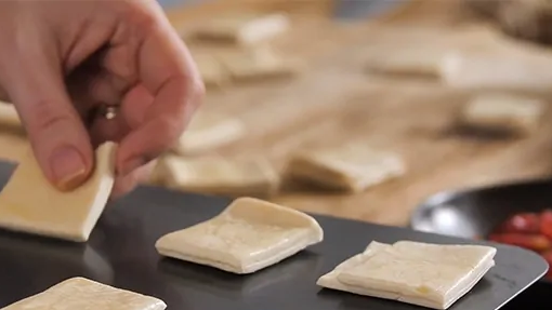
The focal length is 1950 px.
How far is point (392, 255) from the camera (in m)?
1.005
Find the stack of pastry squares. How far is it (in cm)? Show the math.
Pixel: (412, 271)
Edges: (319, 278), (493, 265)
Size in the image = sqrt((493 - 319)^2 + (278 - 265)^2) = 174 px
Physical size: about 8.7 cm
Distance from the camera = focal length * physical size / size in the image = 1950 * 8.7 / 174 = 97.5 cm
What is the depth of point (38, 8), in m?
1.159
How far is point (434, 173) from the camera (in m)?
1.415
